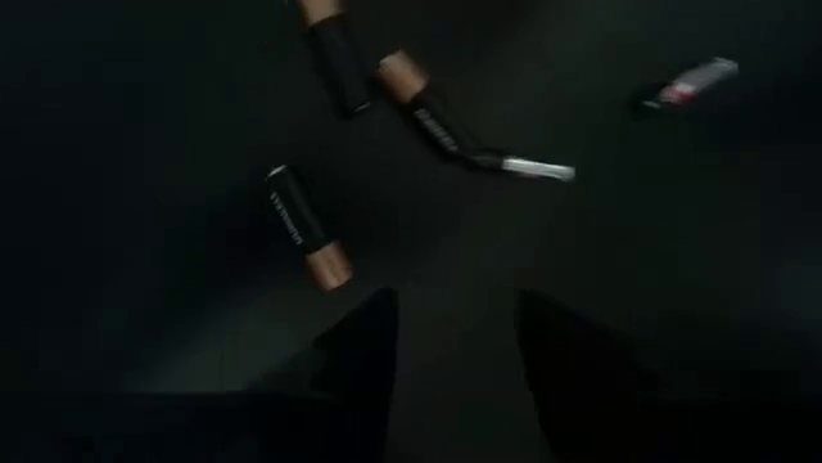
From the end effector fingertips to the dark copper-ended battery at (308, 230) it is 0.075 m.
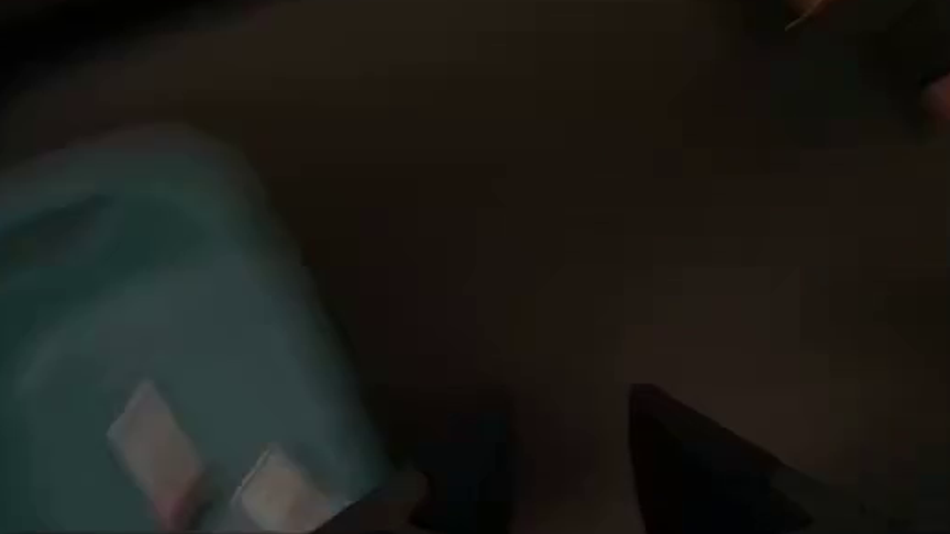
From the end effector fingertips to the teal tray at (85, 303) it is 0.154 m.
